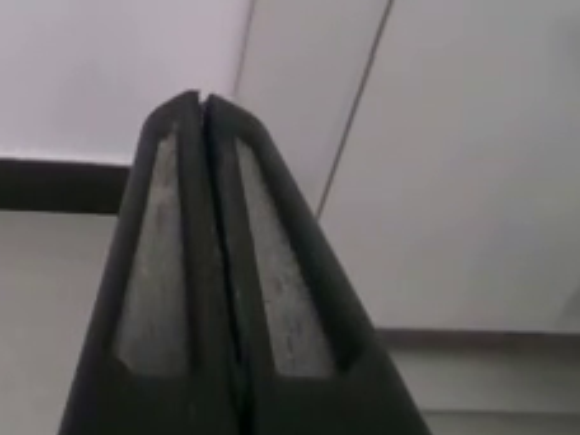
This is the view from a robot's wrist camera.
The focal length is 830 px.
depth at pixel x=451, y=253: 30.8 inches
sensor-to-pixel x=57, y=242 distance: 38.3 inches
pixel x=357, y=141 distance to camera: 25.8 inches
